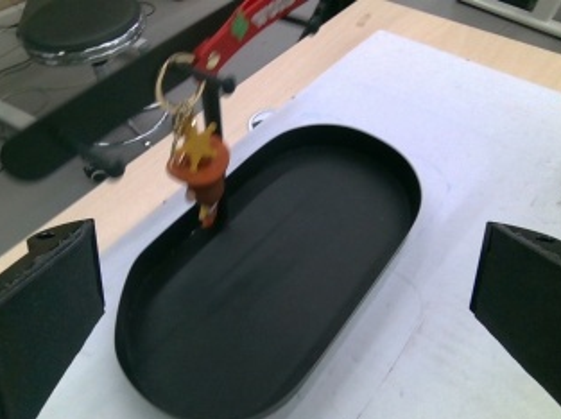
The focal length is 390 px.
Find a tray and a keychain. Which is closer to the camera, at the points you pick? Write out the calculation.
Tray: at (269, 303), depth ≈ 30.7 cm
Keychain: at (198, 162), depth ≈ 24.0 cm
Comparison: 24.0 < 30.7
Closer: keychain
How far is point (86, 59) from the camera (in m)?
0.980
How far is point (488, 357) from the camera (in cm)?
27.7
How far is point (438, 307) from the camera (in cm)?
30.2
